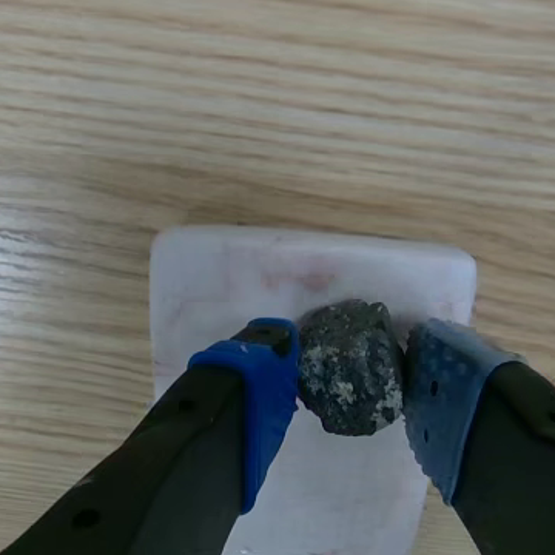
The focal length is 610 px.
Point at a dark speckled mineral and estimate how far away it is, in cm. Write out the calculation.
Location: (352, 363)
Endpoints: (299, 369), (401, 366)
Span in pixels = √((401 − 299)² + (369 − 366)²) = 102 px
Real span ≈ 2.2 cm
Distance from the camera = focal length × real span ÷ span in pixels = 610 × 2.2 ÷ 102 = 13.2 cm
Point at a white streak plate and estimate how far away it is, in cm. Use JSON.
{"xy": [248, 275], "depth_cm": 12.1}
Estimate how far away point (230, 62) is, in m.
0.110
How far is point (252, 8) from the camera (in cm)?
10.6
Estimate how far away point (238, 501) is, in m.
0.119
